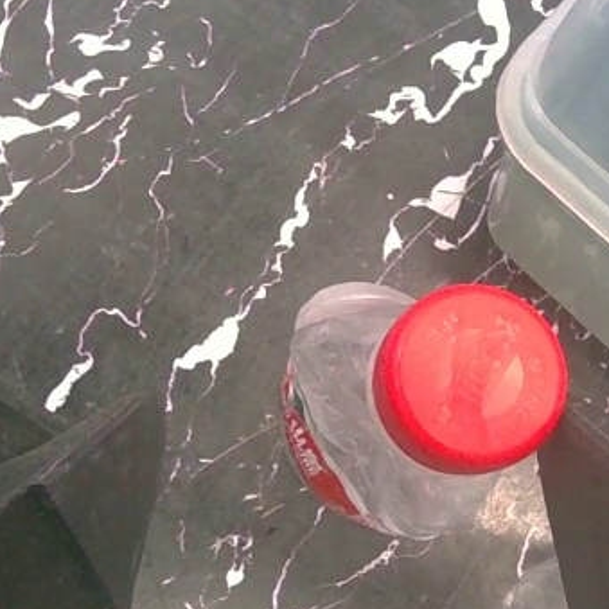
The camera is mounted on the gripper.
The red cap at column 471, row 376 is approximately 3.0cm in width.
